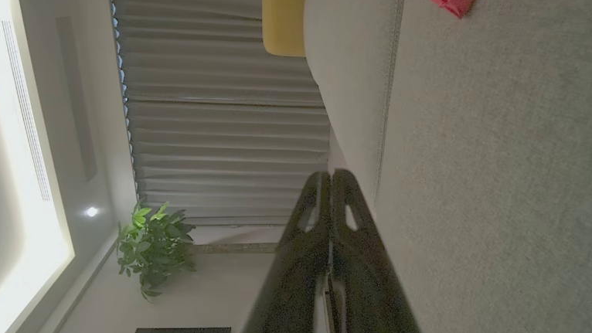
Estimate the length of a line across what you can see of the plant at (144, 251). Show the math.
Actual size ~ 61.5 cm
Endpoints: (117, 251), (188, 251)
Size in pixels = 188 - 117 = 71 px
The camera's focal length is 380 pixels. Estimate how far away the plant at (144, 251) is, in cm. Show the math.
Distance from the camera = focal length * actual size / size in pixels = 380 * 61.5 / 71 = 329.2 cm
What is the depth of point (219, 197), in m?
4.206
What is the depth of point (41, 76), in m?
2.934
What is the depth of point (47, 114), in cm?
302.5
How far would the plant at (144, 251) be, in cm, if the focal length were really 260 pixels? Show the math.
Distance from the camera = focal length * actual size / size in pixels = 260 * 61.5 / 71 = 225.2 cm
